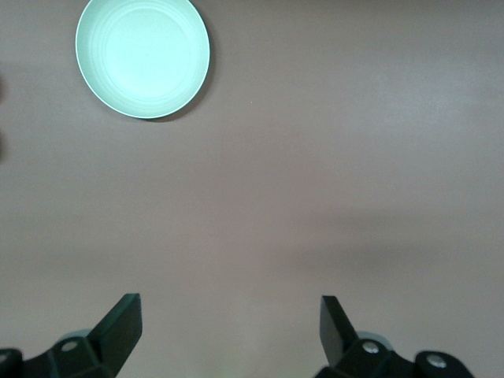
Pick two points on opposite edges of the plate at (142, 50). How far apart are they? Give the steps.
True size ≈ 22.5 cm
Opposite edges: (77, 59), (209, 59)
Size in the image = 209 - 77 = 132 px
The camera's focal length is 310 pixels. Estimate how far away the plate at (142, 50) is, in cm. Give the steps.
Depth = focal length × true size / size in the image = 310 × 22.5 / 132 = 52.8 cm
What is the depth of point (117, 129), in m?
0.560
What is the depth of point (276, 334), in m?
0.638
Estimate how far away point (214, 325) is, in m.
0.630
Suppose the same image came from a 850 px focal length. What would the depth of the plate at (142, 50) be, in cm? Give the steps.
Depth = focal length × true size / size in the image = 850 × 22.5 / 132 = 144.9 cm
